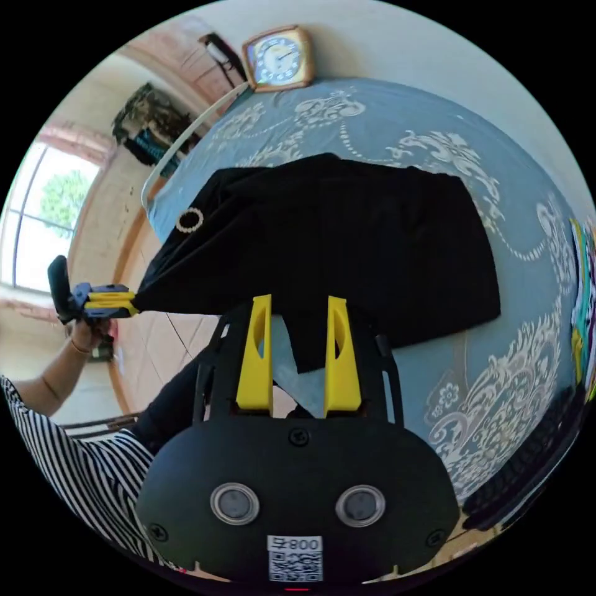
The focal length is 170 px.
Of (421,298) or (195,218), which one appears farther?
(195,218)

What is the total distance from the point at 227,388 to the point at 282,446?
0.108 ft

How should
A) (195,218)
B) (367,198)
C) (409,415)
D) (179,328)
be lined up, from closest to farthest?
1. (409,415)
2. (367,198)
3. (195,218)
4. (179,328)

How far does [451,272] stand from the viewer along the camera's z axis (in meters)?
0.186

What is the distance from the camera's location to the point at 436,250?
0.644 feet

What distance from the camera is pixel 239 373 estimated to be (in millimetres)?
69

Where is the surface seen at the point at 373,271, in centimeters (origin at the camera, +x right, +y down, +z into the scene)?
(10.5, -4.3, 22.6)

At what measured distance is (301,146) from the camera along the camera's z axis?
0.305 metres

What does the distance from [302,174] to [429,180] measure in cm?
22.6

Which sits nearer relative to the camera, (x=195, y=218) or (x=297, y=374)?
(x=297, y=374)

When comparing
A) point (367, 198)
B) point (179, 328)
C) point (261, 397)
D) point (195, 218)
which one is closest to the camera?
point (261, 397)

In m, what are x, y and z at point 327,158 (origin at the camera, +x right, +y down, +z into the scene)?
(0.057, -0.273, 0.260)

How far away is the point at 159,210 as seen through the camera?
520mm

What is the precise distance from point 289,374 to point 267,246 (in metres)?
0.206

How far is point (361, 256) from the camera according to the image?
0.767ft

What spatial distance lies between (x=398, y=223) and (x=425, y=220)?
0.046 metres

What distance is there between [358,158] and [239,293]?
0.339m

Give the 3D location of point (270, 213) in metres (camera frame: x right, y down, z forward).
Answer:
(-0.046, -0.157, 0.282)

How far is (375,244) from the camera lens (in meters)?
0.228

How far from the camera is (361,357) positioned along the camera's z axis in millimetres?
76

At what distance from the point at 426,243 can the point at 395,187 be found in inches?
4.21

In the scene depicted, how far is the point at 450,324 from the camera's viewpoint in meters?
0.181

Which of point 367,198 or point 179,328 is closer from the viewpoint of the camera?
point 367,198
